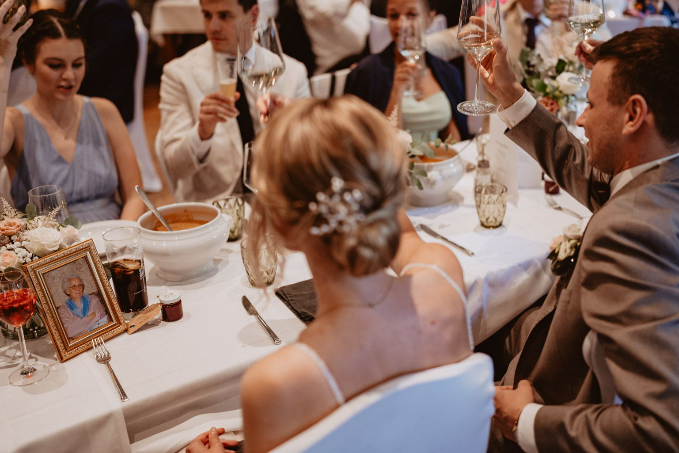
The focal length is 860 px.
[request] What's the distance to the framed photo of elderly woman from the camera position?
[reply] 1.44 meters
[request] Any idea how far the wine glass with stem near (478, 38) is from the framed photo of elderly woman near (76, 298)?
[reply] 0.86 meters
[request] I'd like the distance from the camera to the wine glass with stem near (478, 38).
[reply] 1.64 meters
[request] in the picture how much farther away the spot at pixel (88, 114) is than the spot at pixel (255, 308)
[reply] 0.72 meters
